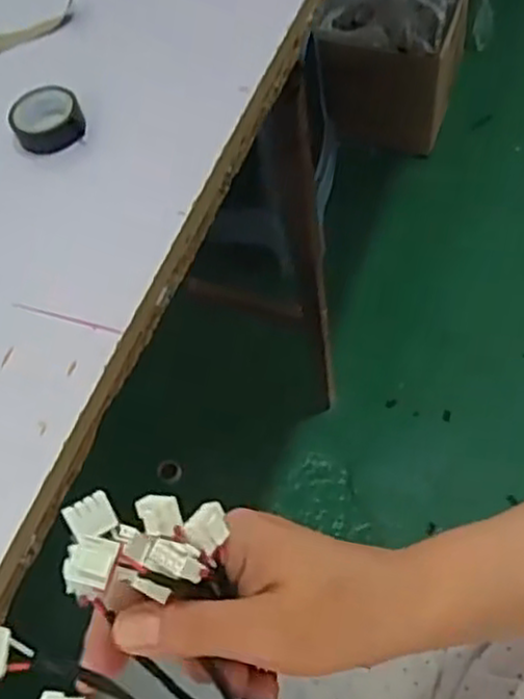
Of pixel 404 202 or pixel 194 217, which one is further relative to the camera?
pixel 404 202

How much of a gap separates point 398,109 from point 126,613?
1443mm

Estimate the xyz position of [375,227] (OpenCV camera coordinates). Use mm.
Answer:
(264, -281, 1762)

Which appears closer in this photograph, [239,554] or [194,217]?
[239,554]

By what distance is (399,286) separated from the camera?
191.9cm

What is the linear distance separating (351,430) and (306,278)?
32.6 cm

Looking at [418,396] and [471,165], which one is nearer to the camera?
[418,396]

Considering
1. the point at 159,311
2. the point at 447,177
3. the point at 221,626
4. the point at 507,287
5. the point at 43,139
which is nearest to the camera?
the point at 221,626

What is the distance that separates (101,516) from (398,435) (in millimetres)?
1034

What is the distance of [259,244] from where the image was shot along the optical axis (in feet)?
4.69

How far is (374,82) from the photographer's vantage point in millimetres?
1499

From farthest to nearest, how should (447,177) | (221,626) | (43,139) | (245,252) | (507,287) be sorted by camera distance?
(507,287)
(447,177)
(245,252)
(43,139)
(221,626)

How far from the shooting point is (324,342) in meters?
1.16

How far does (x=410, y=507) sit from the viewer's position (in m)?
1.22

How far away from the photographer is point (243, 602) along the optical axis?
0.29m

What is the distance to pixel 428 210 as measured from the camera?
180.4cm

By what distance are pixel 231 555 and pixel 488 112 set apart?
1648 mm

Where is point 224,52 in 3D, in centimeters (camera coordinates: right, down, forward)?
(-6.1, -48.0, 124.8)

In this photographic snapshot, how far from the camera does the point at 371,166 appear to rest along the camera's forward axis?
163.3 cm

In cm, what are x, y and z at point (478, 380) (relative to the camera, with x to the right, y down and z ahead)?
(37.3, 5.3, 130.1)

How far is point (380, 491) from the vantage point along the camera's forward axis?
1.23 m

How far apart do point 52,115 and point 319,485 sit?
837 millimetres

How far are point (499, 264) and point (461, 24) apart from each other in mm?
680
